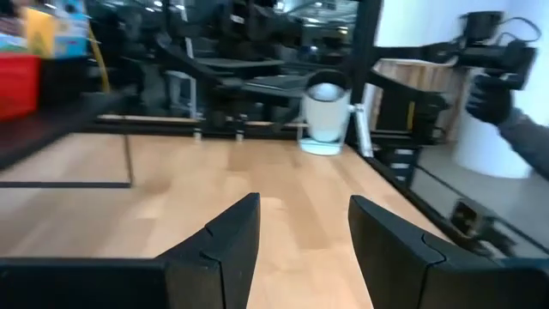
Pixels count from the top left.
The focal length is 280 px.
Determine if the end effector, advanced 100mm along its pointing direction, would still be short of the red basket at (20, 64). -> Yes
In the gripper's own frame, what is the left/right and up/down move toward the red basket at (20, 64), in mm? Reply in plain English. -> The alignment correction needed for the red basket at (20, 64) in the end effector's frame is 243mm left and 49mm up.
